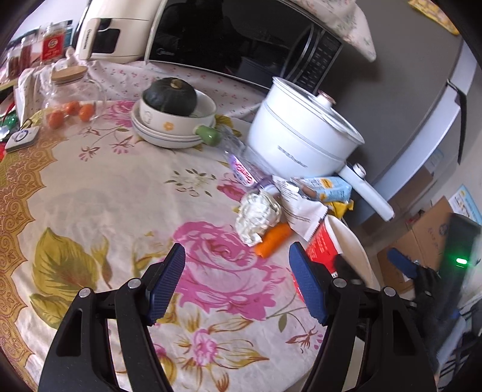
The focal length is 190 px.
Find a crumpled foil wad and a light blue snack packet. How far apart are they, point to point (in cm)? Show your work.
Crumpled foil wad: pixel (257, 217), depth ≈ 24.8 cm
Light blue snack packet: pixel (327, 188), depth ≈ 31.9 cm
Gap in the image plane ≈ 14.8 cm
Depth gap = 31.9 - 24.8 = 7.1 cm
Total distance = sqrt(gap in the image plane^2 + depth gap^2) = sqrt(14.8^2 + 7.1^2) = 16.4 cm
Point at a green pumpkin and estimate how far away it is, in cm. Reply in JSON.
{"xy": [174, 112], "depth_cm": 27.9}
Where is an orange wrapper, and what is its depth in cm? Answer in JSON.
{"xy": [272, 241], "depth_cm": 26.2}
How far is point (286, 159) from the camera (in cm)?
33.0
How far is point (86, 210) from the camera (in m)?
0.188
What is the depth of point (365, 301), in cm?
6.1
